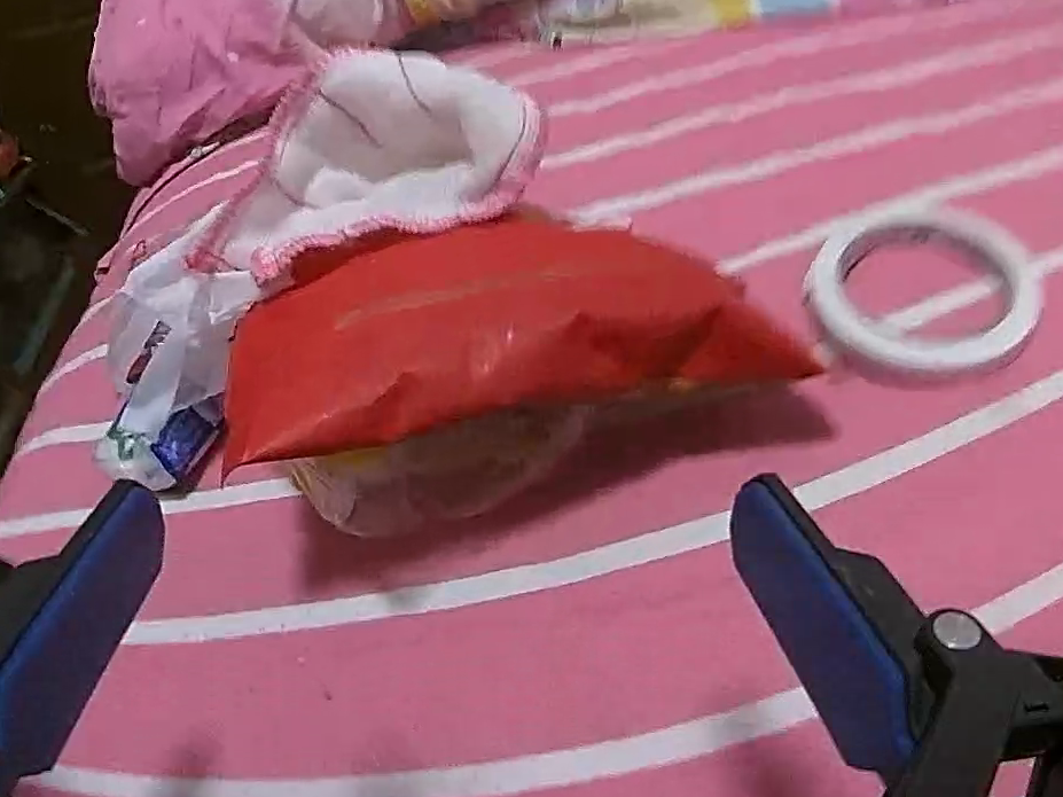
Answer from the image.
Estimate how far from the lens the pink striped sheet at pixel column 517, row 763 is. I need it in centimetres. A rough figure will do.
17 centimetres

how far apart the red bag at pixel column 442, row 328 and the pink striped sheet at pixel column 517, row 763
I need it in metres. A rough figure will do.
0.13 metres

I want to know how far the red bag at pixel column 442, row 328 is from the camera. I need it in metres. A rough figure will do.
0.21 metres

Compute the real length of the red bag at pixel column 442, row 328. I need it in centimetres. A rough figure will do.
17 centimetres

